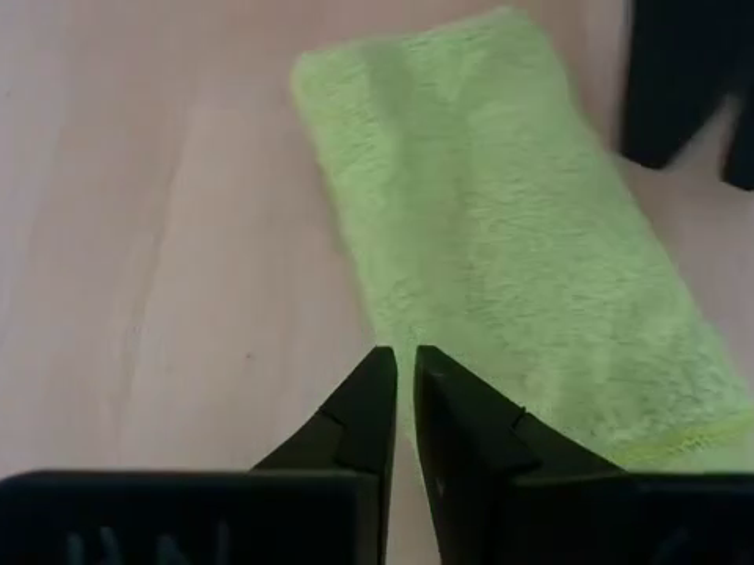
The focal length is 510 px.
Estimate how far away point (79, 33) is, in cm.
20.0
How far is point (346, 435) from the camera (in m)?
0.07
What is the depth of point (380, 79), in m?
0.17
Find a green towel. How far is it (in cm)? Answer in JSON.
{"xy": [517, 273], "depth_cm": 14.1}
